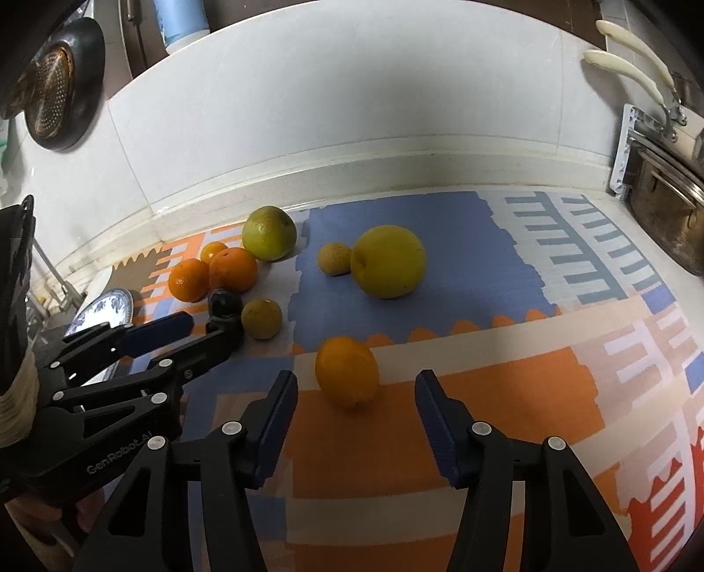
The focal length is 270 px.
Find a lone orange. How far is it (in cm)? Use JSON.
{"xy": [348, 370], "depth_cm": 12.7}
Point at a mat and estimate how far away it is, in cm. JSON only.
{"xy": [440, 229], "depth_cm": 23.3}
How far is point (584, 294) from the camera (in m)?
0.161
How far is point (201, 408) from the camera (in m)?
0.147
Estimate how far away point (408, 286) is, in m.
0.167
